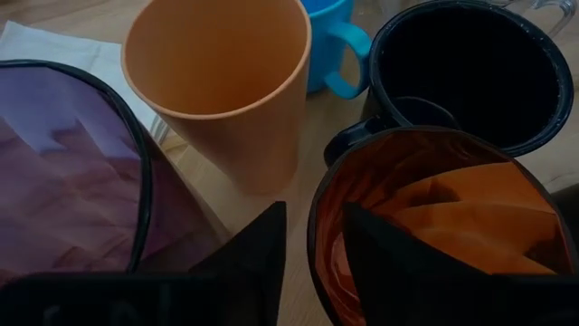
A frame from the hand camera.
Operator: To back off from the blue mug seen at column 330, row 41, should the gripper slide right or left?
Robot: left
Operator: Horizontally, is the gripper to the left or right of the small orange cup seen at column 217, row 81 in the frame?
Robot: right
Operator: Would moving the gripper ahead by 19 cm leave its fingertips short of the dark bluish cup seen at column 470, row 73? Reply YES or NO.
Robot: NO
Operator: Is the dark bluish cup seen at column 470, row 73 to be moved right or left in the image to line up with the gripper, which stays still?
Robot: left
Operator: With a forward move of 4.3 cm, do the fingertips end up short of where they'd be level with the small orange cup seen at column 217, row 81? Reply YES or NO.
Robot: YES
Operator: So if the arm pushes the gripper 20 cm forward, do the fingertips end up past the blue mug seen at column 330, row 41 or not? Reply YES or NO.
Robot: YES
